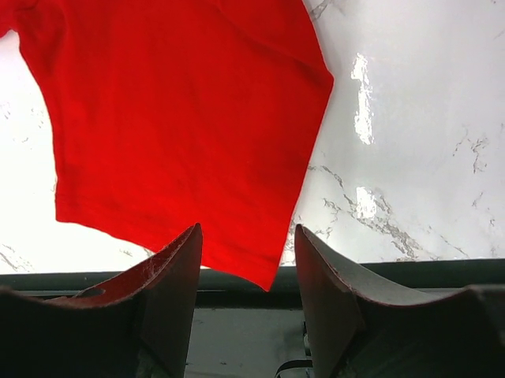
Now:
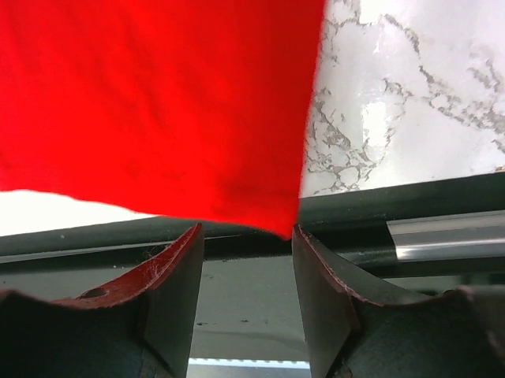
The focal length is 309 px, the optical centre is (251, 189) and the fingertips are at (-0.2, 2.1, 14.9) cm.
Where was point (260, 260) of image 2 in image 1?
[241, 311]
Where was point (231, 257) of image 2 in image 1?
[219, 307]
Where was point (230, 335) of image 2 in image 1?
[210, 377]
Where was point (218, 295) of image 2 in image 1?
[204, 338]
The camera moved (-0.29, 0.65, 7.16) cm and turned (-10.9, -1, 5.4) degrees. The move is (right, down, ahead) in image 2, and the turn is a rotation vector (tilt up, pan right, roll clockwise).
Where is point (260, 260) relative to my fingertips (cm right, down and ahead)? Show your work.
Same point in image 1: (241, 311)
Lens distortion: small, but the point shifts too little to triangulate reliably
Depth by eye ≈ 18.1 cm
Right of the camera = (x - centre x) * depth / focal length = (260 - 251) * 18.1 / 309 = 0.5 cm
Down from the camera = (y - centre y) * depth / focal length = (260 - 189) * 18.1 / 309 = 4.2 cm
Offset = (right, down, depth) - fingertips = (0.5, 4.2, 18.1) - (-0.2, 2.1, 14.9) = (0.7, 2.1, 3.2) cm
Would the fingertips close on that exact spot? no
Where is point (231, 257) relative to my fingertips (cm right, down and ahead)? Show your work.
Same point in image 1: (219, 307)
Lens distortion: small
With the camera's turn undone = (219, 307) rotated by (10.9, 1, -5.4) degrees = (234, 246)
Parallax in y = 246 - 257 = -11 px
Pixels from centre = 246 - 189 = 57 px
Depth = (focal length * move down - pixels from centre * move ahead) / parallax = (309 * 0.65 - 57 * 7.16) / (-11) = (200.85 - 408.12) / (-11) = -207.27 / (-11) = 18.8 cm
Right of the camera = (x - centre x) * depth / focal length = (231 - 251) * 18.8 / 309 = -1.2 cm
Down from the camera = (y - centre y) * depth / focal length = (257 - 189) * 18.8 / 309 = 4.1 cm
Offset = (right, down, depth) - fingertips = (-1.2, 4.1, 18.8) - (-0.2, 2.1, 14.9) = (-1.0, 2.0, 3.9) cm
Would the fingertips close on that exact spot? no
